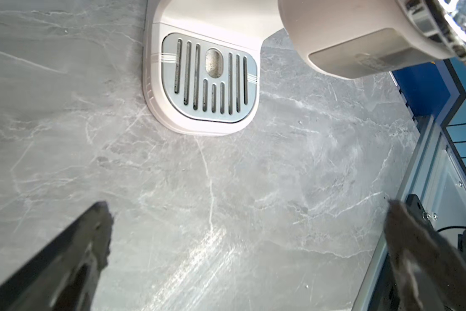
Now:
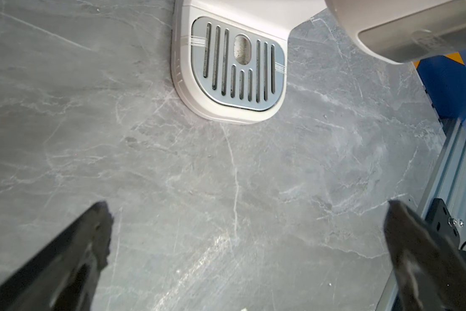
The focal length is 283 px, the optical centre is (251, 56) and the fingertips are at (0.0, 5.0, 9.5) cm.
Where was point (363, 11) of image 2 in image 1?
[312, 35]
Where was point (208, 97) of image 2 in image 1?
[180, 112]
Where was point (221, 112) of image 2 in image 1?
[193, 127]
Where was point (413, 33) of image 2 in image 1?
[356, 56]
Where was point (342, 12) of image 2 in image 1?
[295, 36]
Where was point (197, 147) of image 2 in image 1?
[170, 162]
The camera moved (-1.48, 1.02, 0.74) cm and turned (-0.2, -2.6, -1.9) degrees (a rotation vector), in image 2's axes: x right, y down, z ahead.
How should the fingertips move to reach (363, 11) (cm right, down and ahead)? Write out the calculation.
Same point in image 1: (312, 35)
Lens distortion: small
Without the rotation = (312, 35) rotated by (0.2, 2.6, 1.9) degrees = (326, 36)
Shift in x = 326 - 363 = -37 px
Pixels from centre = 326 - 251 = 75 px
Depth = (focal length × move right - pixels from centre × move ahead) / shift = (283 × (-1.48) - 75 × 0.74) / (-37) = (-418.84 - 55.5) / (-37) = -474.34 / (-37) = 12.8 cm
Right of the camera = (x - centre x) × depth / focal length = (363 - 251) × 12.8 / 283 = 5.1 cm
Down from the camera = (y - centre y) × depth / focal length = (11 - 56) × 12.8 / 283 = -2.0 cm
From the fingertips = (right, down, depth) - fingertips = (5.1, -2.0, 12.8) - (0.0, 5.0, 9.5) = (5.1, -7.0, 3.3) cm
Is that point where the fingertips would close? no
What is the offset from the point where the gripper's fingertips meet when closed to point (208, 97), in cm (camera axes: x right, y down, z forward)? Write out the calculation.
Same point in image 1: (180, 112)
Lens distortion: small
Without the rotation = (180, 112) rotated by (0.2, 2.6, 1.9) degrees = (192, 108)
Shift in x = 192 - 208 = -16 px
Pixels from centre = 192 - 251 = -59 px
Depth = (focal length × move right - pixels from centre × move ahead) / shift = (283 × (-1.48) - (-59) × 0.74) / (-16) = (-418.84 - (-43.66)) / (-16) = -375.18 / (-16) = 23.4 cm
Right of the camera ≈ -3.5 cm
Down from the camera ≈ 3.1 cm
From the fingertips = (right, down, depth) - fingertips = (-3.5, 3.1, 23.4) - (0.0, 5.0, 9.5) = (-3.5, -1.9, 13.9) cm
Is that point where the fingertips would close? no
